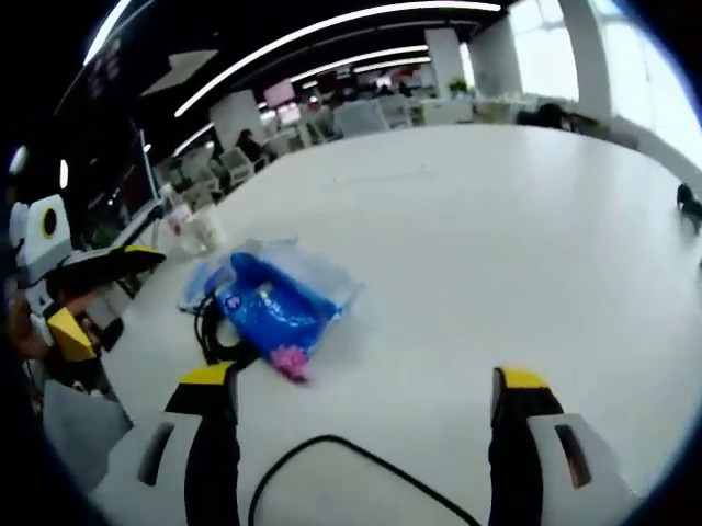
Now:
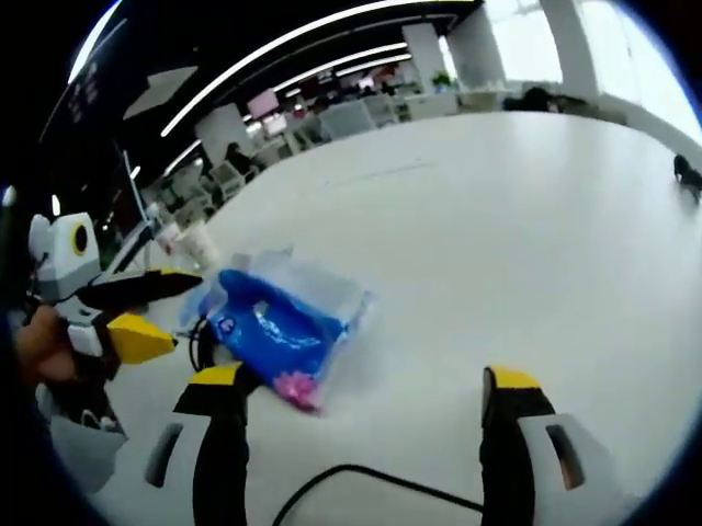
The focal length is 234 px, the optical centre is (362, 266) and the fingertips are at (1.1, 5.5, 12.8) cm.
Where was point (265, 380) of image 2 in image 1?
[263, 353]
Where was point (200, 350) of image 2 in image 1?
[204, 325]
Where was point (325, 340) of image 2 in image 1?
[320, 320]
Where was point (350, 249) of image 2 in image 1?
[350, 244]
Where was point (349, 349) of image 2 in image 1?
[341, 328]
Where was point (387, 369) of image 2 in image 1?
[372, 350]
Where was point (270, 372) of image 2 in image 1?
[268, 345]
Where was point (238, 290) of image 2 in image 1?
[247, 272]
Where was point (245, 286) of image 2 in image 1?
[253, 268]
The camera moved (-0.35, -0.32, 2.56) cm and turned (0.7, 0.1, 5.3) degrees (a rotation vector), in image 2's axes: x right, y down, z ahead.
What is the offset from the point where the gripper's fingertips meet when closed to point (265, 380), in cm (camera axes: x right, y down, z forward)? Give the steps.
Same point in image 1: (263, 353)
Lens distortion: too large to triangulate
Estimated depth ≈ 15.5 cm
Right of the camera ≈ -7.5 cm
Down from the camera ≈ 8.9 cm
From the fingertips = (right, down, depth) - fingertips = (-7.5, 8.9, 15.5) - (1.1, 5.5, 12.8) = (-8.6, 3.4, 2.7) cm
Between the fingers? no
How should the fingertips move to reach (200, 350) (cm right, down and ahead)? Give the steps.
Same point in image 1: (204, 325)
Lens distortion: too large to triangulate
Estimated depth ≈ 20.1 cm
Right of the camera ≈ -18.1 cm
Down from the camera ≈ 9.3 cm
From the fingertips = (right, down, depth) - fingertips = (-18.1, 9.3, 20.1) - (1.1, 5.5, 12.8) = (-19.2, 3.8, 7.3) cm
Between the fingers? no
